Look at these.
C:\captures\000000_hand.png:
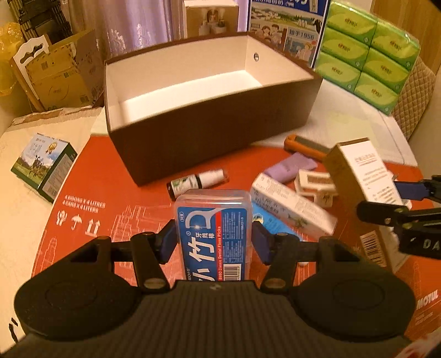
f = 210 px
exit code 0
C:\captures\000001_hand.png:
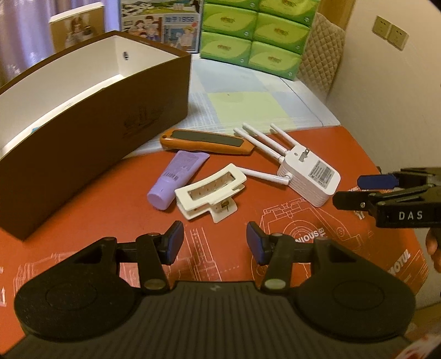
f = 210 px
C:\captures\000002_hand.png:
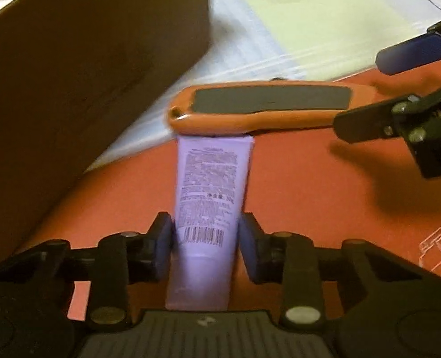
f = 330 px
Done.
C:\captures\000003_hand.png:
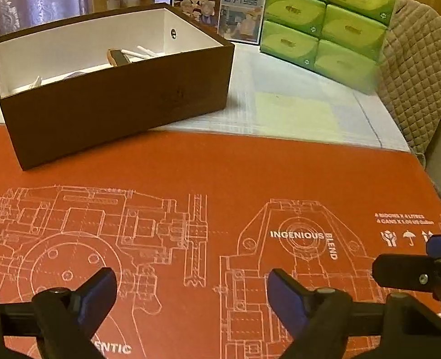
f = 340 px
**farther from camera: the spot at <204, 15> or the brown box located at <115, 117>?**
the spot at <204, 15>

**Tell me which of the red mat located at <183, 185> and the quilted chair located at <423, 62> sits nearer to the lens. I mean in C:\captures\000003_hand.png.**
the red mat

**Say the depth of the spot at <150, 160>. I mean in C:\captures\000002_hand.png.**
about 20.0 centimeters

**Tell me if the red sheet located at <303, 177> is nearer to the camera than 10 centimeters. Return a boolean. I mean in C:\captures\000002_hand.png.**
false

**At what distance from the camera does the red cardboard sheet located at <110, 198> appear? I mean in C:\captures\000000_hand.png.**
about 29.2 centimeters

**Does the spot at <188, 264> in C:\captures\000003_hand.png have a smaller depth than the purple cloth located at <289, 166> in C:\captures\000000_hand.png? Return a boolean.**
false

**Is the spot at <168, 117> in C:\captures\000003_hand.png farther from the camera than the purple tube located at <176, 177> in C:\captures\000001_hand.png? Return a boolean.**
true

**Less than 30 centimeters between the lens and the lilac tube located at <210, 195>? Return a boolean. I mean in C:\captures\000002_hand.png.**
true

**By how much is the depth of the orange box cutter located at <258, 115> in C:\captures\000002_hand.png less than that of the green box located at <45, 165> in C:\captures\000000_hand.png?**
32.0 centimeters

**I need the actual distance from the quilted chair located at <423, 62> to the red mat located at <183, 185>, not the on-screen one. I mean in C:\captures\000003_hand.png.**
about 83.5 centimeters

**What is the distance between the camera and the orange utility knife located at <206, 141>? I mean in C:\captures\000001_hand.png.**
about 29.1 centimeters

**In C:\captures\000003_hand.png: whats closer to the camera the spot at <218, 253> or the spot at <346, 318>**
the spot at <346, 318>

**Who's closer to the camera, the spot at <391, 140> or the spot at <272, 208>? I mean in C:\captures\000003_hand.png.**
the spot at <272, 208>

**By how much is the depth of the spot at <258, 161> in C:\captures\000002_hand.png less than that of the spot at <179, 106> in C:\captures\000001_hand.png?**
10.8 centimeters

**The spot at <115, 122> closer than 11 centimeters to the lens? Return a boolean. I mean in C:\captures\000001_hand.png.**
false

